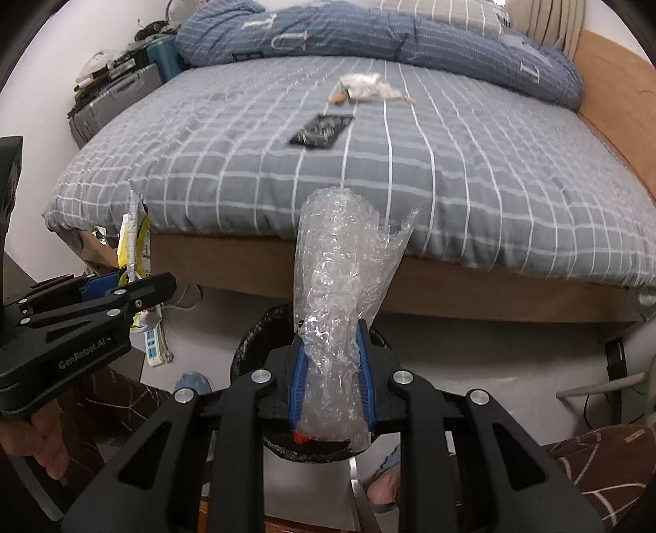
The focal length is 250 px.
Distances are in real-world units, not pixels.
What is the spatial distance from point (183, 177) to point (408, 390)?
13.35 inches

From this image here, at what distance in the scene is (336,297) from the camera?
11.4 centimetres

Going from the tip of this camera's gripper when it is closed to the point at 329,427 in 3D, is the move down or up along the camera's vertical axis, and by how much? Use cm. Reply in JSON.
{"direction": "down", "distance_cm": 2.7}

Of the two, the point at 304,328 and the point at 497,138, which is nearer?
the point at 304,328

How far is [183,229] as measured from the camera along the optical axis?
11.79 inches

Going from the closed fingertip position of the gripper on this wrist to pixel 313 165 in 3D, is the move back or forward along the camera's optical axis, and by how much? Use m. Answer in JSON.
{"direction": "forward", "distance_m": 0.131}

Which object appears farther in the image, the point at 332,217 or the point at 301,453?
the point at 301,453

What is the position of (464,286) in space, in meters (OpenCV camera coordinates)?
(0.196, 0.029, 0.346)

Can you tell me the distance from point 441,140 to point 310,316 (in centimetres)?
31.6

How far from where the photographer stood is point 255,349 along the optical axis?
1.440 ft

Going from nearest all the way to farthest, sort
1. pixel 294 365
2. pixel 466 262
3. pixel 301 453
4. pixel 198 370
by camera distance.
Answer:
pixel 294 365
pixel 466 262
pixel 301 453
pixel 198 370

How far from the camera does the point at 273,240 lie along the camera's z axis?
1.067ft

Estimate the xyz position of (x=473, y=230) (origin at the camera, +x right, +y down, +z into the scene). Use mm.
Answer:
(154, -41, 248)

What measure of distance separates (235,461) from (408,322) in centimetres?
70.9

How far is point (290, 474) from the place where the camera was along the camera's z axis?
1.576 feet

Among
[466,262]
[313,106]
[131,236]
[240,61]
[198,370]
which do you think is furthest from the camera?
[240,61]

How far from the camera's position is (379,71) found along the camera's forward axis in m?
0.582

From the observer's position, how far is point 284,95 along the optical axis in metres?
0.410

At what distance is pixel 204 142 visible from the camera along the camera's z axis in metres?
0.299

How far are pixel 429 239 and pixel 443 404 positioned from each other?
0.711 feet

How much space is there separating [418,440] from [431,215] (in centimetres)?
23.7

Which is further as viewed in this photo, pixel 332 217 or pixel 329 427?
pixel 332 217

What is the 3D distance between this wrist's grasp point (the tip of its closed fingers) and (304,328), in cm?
3.0

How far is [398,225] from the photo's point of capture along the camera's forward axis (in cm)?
25.2

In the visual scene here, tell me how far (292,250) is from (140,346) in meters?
0.740

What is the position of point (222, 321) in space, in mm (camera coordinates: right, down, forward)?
(-346, 168, 713)

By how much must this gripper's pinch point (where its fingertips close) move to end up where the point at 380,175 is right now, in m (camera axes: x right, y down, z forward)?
(0.047, -0.133, 0.121)
